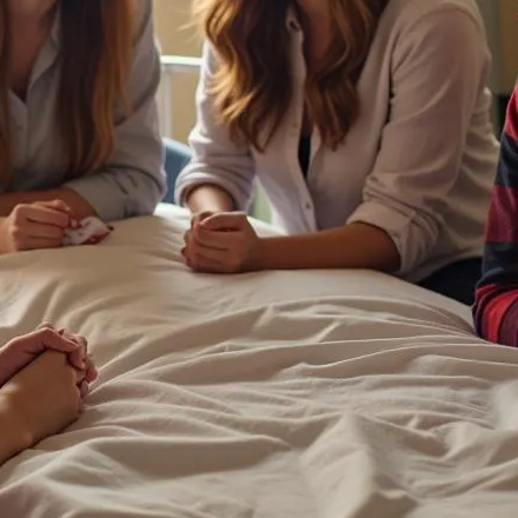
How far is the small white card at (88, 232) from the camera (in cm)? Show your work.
Edge pixels: (65, 236), (111, 229)
True span: about 6.4 cm
Apparent span = sqrt((111 - 65)^2 + (236 - 229)^2) = 47 px
Focal length: about 1400 px
Depth = focal length * true span / apparent span = 1400 * 6.4 / 47 = 190.6 cm
